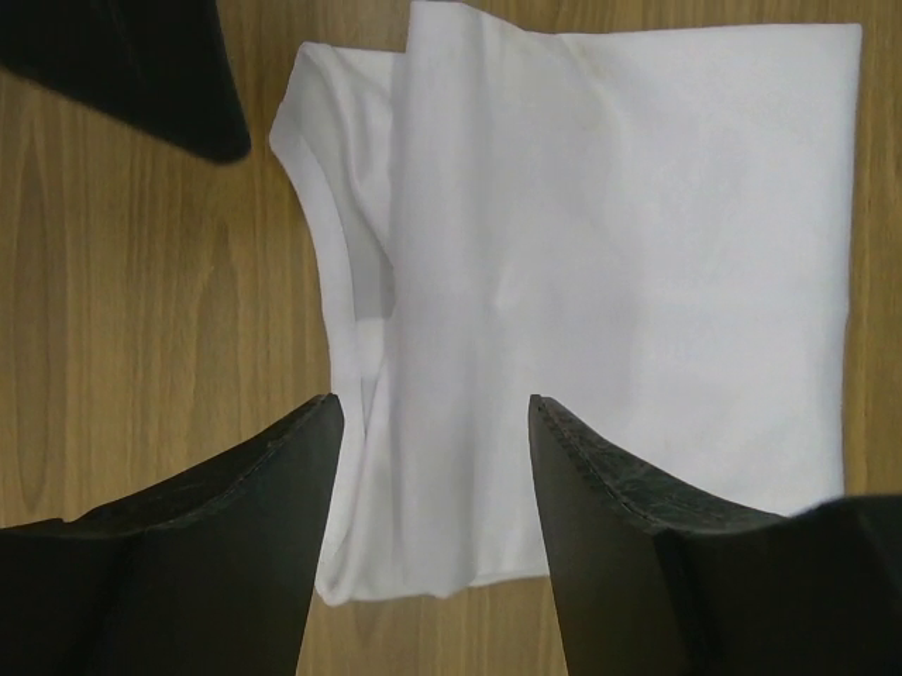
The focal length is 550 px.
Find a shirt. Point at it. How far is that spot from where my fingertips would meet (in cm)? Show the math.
Where the fingertips would meet: at (433, 406), depth ≈ 14.9 cm
Shirt: at (606, 254), depth ≈ 20.6 cm
Forward = object depth - fingertip depth = 20.6 - 14.9 = 5.7 cm
Right of the fingertips ≈ 6.3 cm
Down from the fingertips ≈ -5.1 cm
Straight-line distance = √(forward² + right² + down²) = √(5.7² + 6.3² + (-5.1)²) = 9.9 cm
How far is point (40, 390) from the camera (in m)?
0.23
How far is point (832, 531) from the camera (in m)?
0.04
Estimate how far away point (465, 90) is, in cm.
20.4
